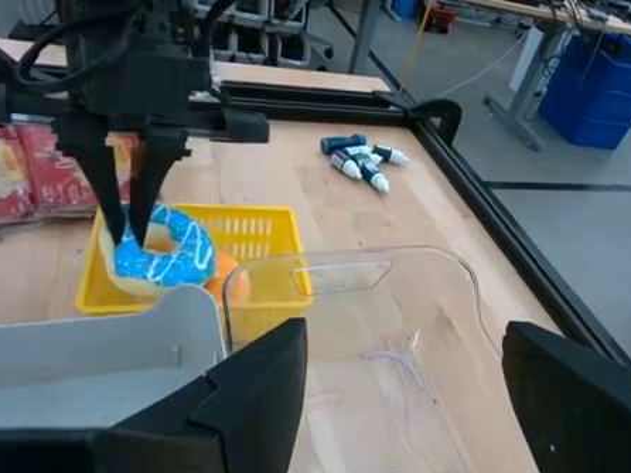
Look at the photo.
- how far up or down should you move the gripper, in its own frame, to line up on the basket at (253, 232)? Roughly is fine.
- down: 6 centimetres
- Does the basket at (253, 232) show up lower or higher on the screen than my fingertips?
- higher
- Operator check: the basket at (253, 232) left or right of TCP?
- left
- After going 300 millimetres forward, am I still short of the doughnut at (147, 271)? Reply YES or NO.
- NO
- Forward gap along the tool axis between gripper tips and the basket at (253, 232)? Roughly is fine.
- 28 centimetres
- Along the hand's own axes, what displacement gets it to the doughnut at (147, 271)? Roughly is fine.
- left: 15 centimetres, down: 6 centimetres, forward: 18 centimetres
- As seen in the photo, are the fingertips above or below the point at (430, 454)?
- above
